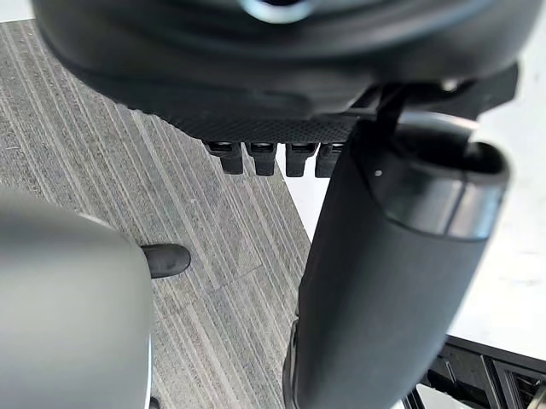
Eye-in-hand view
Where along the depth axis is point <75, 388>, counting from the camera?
approx. 86 millimetres
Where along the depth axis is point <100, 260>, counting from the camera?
approx. 124 millimetres
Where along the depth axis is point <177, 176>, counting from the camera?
approx. 577 millimetres
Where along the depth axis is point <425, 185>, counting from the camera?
approx. 39 millimetres
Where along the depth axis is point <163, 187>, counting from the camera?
approx. 562 millimetres
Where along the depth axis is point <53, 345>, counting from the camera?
approx. 84 millimetres
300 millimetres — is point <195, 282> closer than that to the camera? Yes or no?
no
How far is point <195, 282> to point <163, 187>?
approx. 223 millimetres
